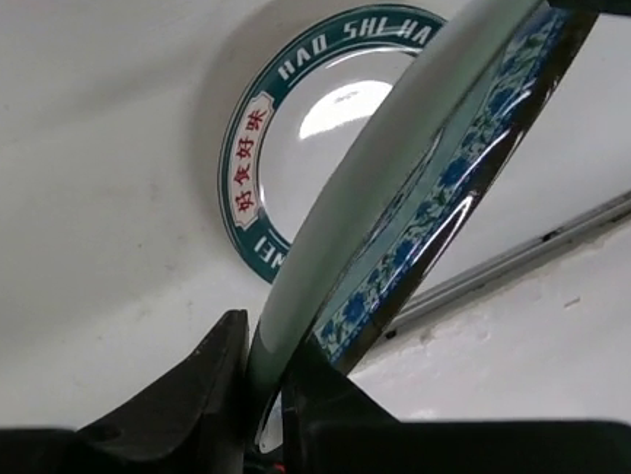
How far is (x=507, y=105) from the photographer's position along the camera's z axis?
0.590ft

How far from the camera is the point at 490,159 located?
7.73 inches

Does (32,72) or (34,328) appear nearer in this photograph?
(32,72)

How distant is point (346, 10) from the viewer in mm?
292

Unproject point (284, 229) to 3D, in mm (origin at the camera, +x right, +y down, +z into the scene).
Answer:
(-19, -4, 346)

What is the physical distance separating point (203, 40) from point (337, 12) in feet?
0.25

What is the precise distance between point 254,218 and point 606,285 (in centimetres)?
35.9

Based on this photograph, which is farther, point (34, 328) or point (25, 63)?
point (34, 328)

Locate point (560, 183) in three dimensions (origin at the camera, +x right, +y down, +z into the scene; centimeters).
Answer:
(18.5, -4.1, 44.3)

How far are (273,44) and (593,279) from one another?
1.199 feet

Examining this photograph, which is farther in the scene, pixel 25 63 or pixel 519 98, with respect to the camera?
pixel 25 63

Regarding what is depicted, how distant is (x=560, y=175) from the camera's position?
43.9 cm

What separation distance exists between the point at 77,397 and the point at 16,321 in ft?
0.23

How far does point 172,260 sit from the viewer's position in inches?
13.30

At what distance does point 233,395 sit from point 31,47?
22.2 centimetres

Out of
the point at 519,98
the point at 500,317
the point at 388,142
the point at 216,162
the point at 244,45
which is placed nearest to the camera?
the point at 388,142

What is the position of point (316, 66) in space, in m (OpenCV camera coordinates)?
(0.000, -0.090, 0.307)

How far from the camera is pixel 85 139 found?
287 millimetres

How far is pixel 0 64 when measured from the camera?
25.8 cm

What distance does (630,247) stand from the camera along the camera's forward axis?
0.51 m

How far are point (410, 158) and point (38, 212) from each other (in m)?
0.25

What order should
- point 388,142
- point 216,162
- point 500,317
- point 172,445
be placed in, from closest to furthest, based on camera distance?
1. point 172,445
2. point 388,142
3. point 216,162
4. point 500,317

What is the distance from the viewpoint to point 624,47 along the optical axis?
410 millimetres
